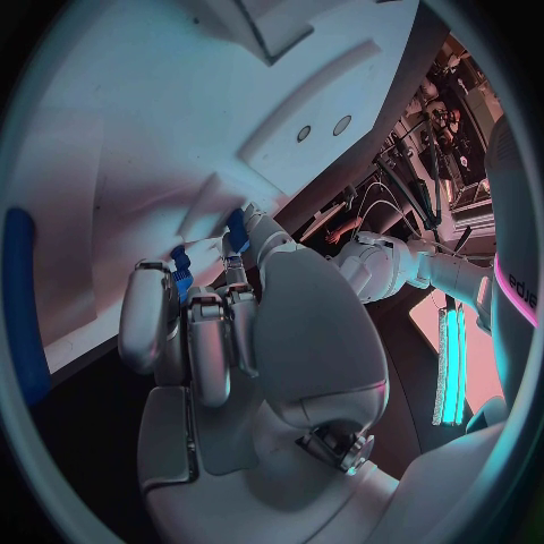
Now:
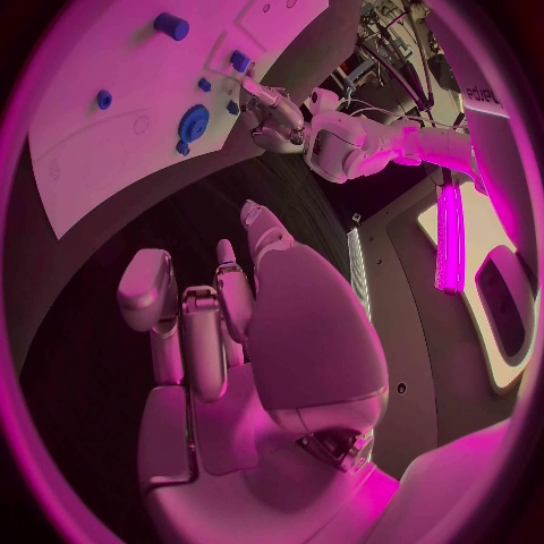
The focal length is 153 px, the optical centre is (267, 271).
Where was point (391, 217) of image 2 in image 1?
[382, 311]
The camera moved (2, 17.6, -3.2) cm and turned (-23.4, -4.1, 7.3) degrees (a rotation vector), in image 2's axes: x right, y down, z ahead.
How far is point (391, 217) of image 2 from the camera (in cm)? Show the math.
Same point in image 1: (382, 311)
Lens distortion: too large to triangulate
Estimated depth ≈ 210.9 cm
